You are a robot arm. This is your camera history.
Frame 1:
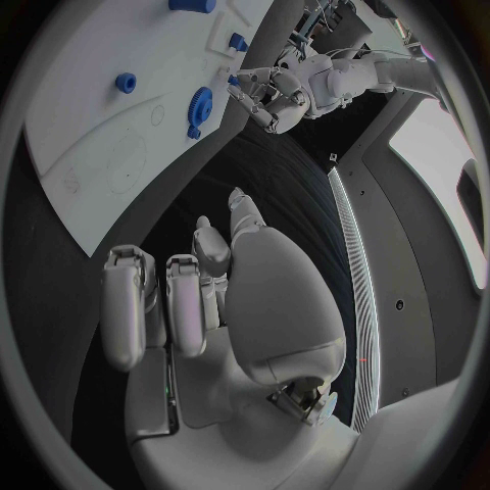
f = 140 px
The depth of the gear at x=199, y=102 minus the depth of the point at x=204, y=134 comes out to -9.8 cm.
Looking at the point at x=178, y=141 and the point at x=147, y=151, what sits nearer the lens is the point at x=147, y=151.
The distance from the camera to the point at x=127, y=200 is 14.9 cm.
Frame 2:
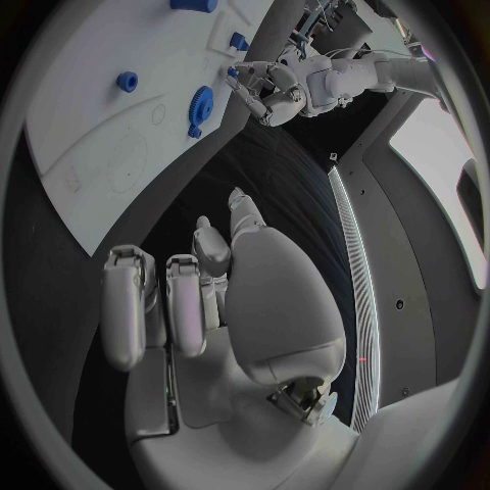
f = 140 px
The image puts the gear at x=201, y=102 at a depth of 16.7 cm.
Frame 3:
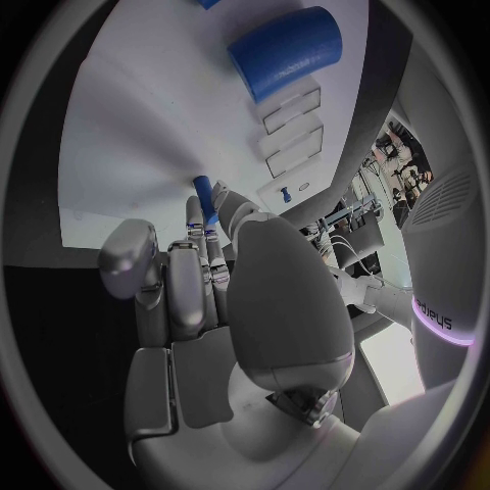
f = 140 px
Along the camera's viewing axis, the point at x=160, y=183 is 12.3 cm out.
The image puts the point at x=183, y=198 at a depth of 16.1 cm.
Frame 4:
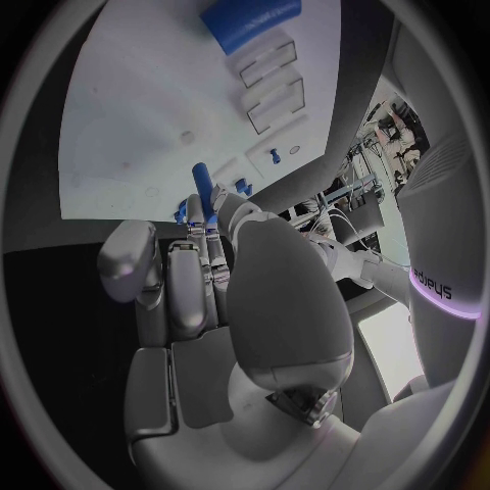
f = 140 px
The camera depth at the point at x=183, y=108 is 10.4 cm.
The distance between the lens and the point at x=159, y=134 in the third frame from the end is 14.4 cm.
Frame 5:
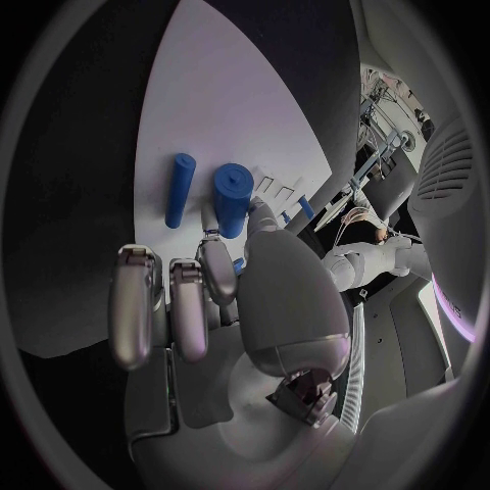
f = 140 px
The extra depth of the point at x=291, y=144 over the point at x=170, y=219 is 3.6 cm.
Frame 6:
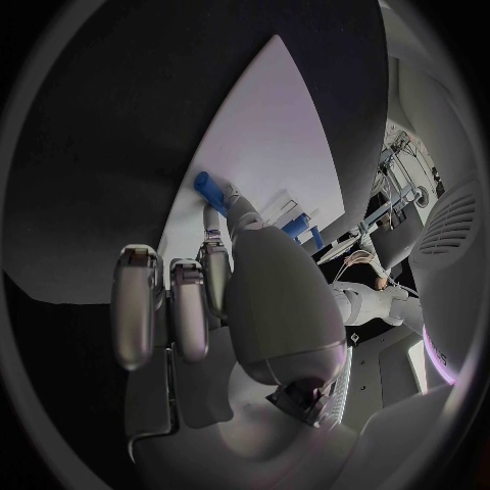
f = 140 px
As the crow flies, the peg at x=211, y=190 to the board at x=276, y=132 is 6.5 cm.
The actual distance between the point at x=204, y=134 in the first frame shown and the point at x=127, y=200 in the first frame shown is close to 20.1 cm.
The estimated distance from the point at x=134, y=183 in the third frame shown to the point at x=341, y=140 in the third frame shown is 27.6 cm.
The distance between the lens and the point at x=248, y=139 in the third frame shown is 12.1 cm.
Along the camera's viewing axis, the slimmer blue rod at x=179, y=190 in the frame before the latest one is 8.5 cm out.
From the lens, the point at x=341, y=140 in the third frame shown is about 15.7 cm away.
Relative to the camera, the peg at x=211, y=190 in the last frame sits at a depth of 10.8 cm.
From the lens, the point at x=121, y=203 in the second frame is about 14.1 cm away.
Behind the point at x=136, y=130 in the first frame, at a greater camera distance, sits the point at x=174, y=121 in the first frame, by 5.0 cm.
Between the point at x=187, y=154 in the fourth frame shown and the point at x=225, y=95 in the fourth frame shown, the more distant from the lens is the point at x=187, y=154 in the fourth frame shown.
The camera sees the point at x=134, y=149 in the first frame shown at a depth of 12.2 cm.
